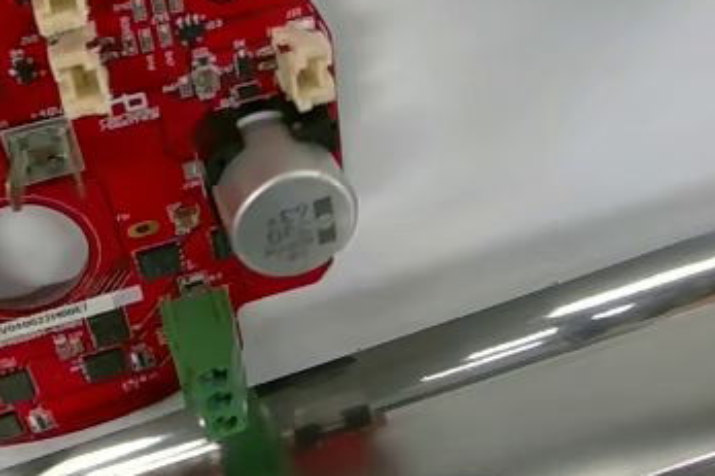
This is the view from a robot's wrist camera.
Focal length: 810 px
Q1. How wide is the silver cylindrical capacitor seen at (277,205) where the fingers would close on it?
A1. ~15 millimeters.

